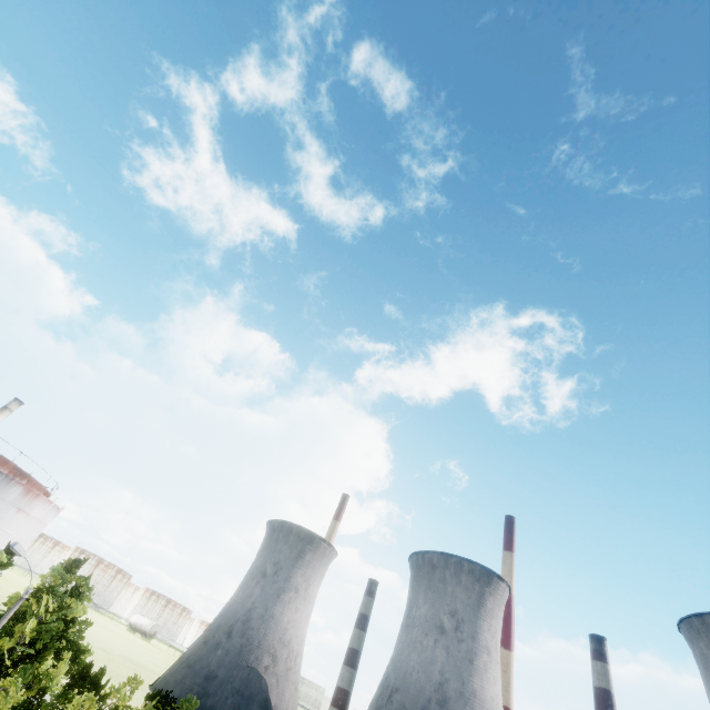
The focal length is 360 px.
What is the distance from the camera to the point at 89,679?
17.8 metres

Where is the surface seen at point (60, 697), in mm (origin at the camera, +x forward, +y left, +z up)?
(17234, 14299, -16615)

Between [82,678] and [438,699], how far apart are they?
7158 cm

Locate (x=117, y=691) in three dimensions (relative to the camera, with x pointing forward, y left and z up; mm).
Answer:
(18891, 12663, -17917)

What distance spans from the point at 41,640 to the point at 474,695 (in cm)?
7670

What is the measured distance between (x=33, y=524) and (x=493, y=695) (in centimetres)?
8639

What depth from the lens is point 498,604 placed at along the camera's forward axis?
79.8 meters

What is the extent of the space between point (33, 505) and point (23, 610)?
42885mm

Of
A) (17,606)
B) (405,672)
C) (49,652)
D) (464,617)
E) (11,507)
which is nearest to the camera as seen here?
(17,606)

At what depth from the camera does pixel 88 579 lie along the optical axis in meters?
24.6

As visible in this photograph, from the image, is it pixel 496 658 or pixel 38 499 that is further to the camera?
pixel 496 658

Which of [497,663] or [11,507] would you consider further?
[497,663]

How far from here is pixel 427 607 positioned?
257ft

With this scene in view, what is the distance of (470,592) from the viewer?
257ft

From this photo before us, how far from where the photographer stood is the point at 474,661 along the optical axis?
70000mm

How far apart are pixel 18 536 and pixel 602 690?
103 meters

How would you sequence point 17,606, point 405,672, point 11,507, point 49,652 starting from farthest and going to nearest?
point 405,672, point 11,507, point 49,652, point 17,606

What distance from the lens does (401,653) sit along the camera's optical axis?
74.7 m

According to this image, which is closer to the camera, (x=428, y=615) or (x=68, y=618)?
(x=68, y=618)

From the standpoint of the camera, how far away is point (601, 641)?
70.7 metres

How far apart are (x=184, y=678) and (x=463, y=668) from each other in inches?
2411

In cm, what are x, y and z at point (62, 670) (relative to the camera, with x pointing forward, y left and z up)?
(2111, 1738, -1877)

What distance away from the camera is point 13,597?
21609mm
